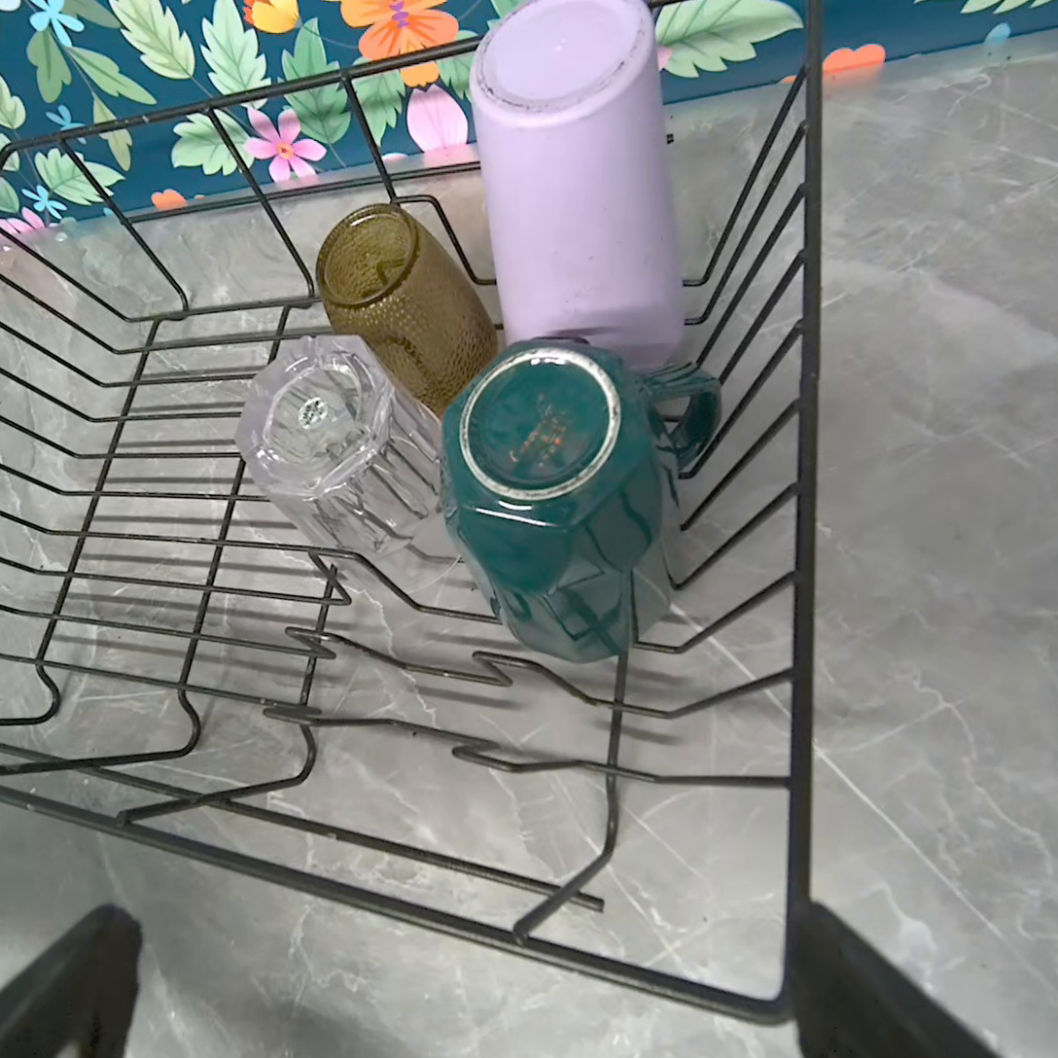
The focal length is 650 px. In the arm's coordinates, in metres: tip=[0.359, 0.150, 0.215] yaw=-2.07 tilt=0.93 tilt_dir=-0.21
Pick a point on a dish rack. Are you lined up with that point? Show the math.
Dish rack: at (801, 508)
Going straight down, the gripper lands at: (619, 892)
Offset right in the picture: about 0.074 m
Offset up in the picture: about 0.095 m
Picture right, in the arm's axes = (cos(yaw), sin(yaw)) = (cos(-2.07), sin(-2.07)) = (-0.479, -0.878)
Picture up, in the arm's axes = (-sin(yaw), cos(yaw)) = (0.878, -0.479)
Move = offset right * picture right + offset up * picture up = 0.074 * (-0.479, -0.878) + 0.095 * (0.878, -0.479) = (0.048, -0.110) m
Goal = tip + move = (0.359, 0.150) + (0.048, -0.110) = (0.407, 0.040) m
Length of the move = sqrt(0.048^2 + (-0.110)^2) = 0.120 m
Lined up (within 0.02 m)? 0.120 >= 0.02, so no
